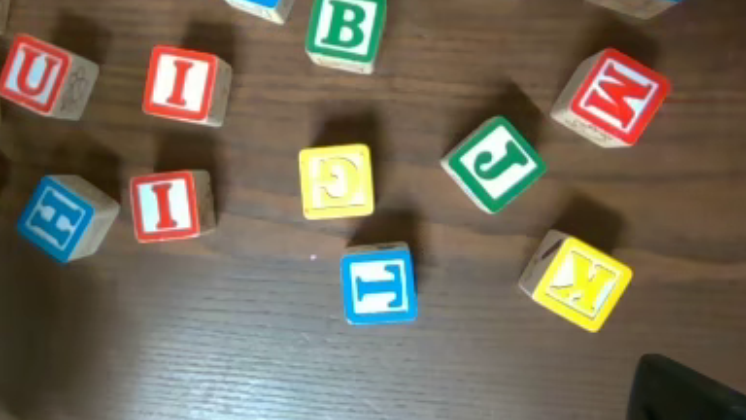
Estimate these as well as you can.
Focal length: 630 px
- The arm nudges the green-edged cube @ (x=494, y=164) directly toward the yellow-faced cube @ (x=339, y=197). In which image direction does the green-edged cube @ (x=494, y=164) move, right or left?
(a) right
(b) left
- (b) left
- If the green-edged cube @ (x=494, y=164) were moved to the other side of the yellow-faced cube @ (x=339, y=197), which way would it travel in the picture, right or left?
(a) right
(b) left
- (b) left
